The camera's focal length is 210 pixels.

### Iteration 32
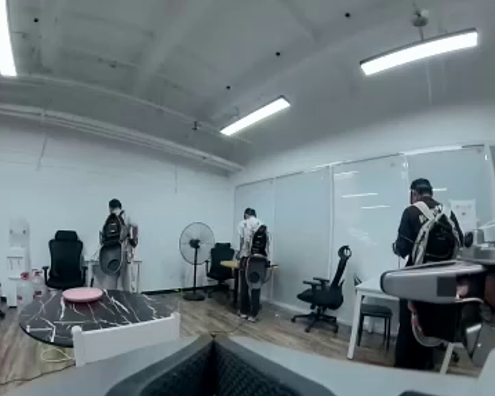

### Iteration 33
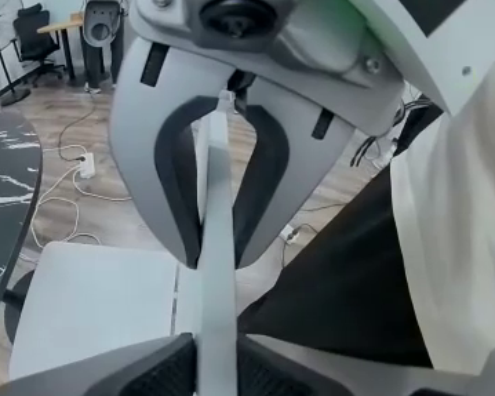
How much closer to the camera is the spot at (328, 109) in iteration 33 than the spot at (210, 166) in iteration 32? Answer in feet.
14.9 ft

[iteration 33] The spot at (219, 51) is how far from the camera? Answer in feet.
0.3 ft

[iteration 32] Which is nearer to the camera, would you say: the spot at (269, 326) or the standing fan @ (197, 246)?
the spot at (269, 326)

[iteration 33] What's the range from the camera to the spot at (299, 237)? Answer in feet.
4.2 ft

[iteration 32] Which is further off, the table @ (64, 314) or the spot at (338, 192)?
the spot at (338, 192)

